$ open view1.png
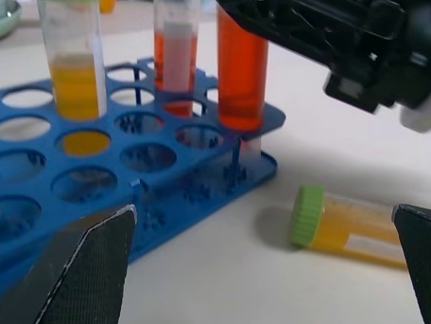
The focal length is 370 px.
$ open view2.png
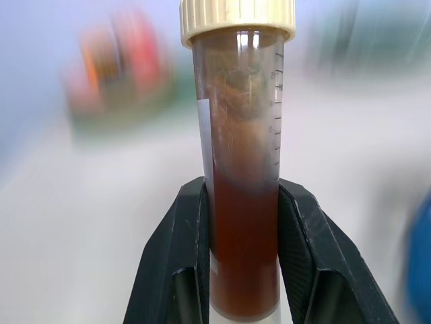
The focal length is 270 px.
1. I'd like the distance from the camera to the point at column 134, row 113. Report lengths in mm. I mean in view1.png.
~232 mm
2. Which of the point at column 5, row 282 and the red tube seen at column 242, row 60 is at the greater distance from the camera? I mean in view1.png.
The red tube seen at column 242, row 60
